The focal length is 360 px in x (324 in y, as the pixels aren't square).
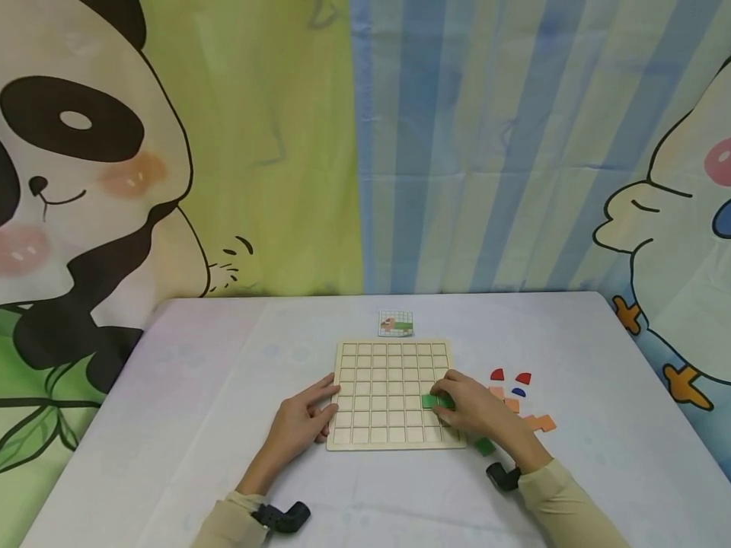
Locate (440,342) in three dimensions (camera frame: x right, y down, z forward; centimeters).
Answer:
(15.2, 15.3, 70.6)

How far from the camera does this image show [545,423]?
0.571m

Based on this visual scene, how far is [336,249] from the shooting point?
72.2 centimetres

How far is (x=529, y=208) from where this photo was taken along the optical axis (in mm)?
661

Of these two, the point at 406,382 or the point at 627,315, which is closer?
the point at 406,382

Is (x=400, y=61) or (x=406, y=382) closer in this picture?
(x=400, y=61)

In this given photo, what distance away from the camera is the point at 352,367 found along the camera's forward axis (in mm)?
669

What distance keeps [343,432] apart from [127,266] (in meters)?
0.485

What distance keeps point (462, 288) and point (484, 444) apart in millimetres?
375

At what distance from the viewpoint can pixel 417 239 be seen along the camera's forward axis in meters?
0.683

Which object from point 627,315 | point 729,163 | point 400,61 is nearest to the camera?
point 400,61

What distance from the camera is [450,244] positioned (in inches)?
28.04

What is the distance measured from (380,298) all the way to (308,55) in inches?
20.76

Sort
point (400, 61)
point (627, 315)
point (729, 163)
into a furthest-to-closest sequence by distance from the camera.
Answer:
1. point (627, 315)
2. point (729, 163)
3. point (400, 61)

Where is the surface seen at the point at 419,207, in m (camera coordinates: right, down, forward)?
(0.098, -0.132, 0.630)

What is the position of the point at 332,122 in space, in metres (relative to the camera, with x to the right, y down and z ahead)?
(-0.048, -0.250, 0.539)

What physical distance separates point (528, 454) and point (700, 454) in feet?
1.131

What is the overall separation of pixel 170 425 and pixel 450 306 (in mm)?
566

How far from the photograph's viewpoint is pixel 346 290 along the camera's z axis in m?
0.810

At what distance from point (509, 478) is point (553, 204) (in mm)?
527

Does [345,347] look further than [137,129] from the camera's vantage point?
Yes

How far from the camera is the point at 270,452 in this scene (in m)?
0.501

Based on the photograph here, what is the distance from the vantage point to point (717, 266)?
549 mm
